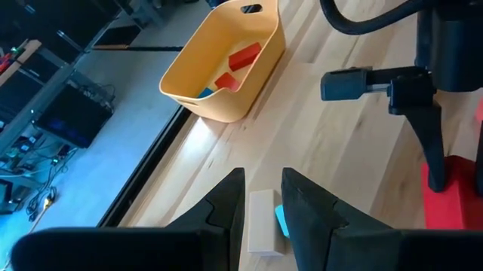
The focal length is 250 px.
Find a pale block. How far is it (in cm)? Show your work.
Position in the image: (262, 232)
Edges: (268, 190), (268, 255)
Apparent span = 255 - 190 = 65 px
Real span ≈ 6.2 cm
Depth = focal length · real span / apparent span = 250 · 6.2 / 65 = 23.8 cm
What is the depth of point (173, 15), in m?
3.192
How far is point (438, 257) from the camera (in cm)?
3.7
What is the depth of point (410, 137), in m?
0.242
